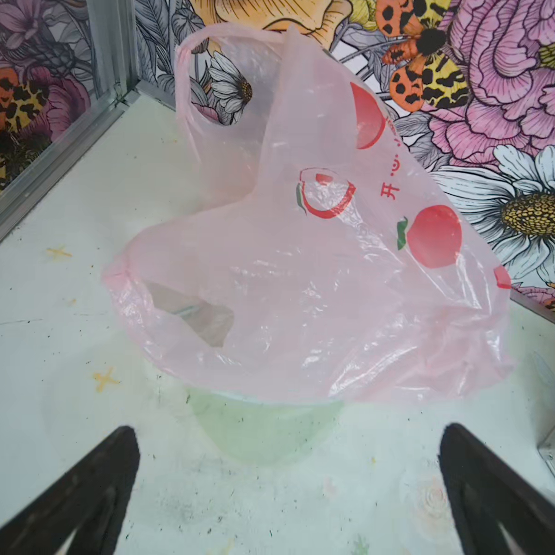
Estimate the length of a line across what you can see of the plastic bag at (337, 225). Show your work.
Real size ≈ 28.4 cm
Edge pixels: (281, 401), (378, 100)
Apparent size = √((378 − 281)² + (401 − 100)²) = 316 px
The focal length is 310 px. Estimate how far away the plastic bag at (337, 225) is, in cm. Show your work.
Depth = focal length × real size ÷ apparent size = 310 × 28.4 ÷ 316 = 27.9 cm
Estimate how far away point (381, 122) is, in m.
0.285
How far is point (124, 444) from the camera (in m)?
0.083
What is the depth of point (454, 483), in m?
0.084
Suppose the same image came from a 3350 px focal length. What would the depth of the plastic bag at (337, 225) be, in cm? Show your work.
Depth = focal length × real size ÷ apparent size = 3350 × 28.4 ÷ 316 = 301.1 cm
